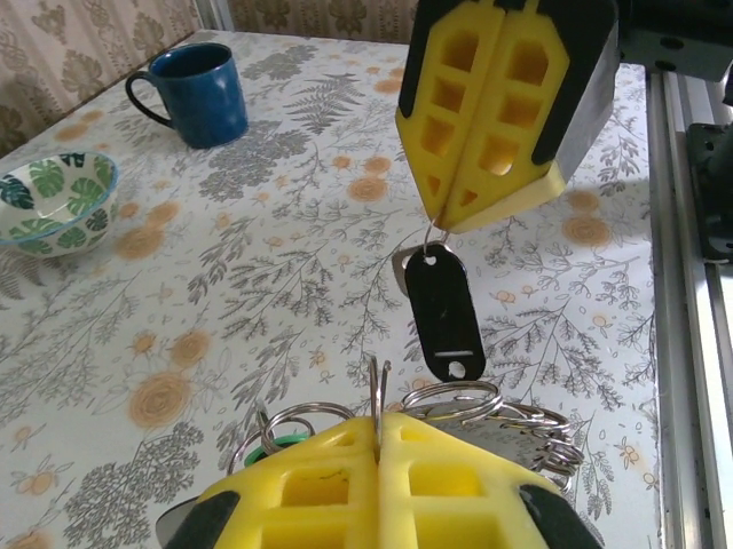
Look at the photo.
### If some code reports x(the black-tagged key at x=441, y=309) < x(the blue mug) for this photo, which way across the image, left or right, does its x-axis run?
left

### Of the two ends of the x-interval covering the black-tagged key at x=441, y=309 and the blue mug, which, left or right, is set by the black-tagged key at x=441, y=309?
right

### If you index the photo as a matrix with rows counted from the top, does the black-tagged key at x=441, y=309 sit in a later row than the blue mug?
yes

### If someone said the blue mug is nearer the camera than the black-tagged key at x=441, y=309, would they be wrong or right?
wrong

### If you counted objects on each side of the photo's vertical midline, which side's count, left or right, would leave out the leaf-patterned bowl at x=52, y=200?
right

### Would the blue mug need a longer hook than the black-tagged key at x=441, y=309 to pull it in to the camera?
yes

